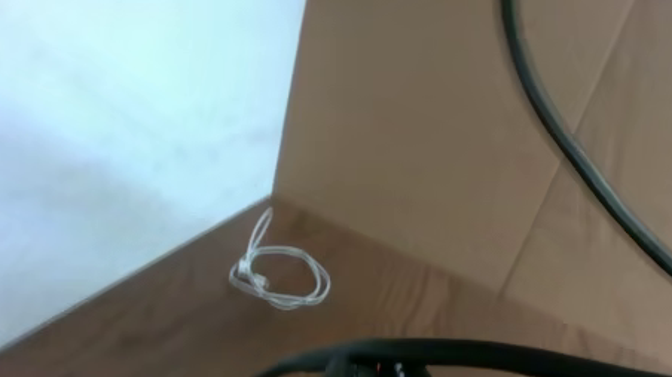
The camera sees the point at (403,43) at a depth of 678 millimetres.
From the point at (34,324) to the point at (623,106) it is 699 millimetres.
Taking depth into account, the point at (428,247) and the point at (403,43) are 310 millimetres apart.
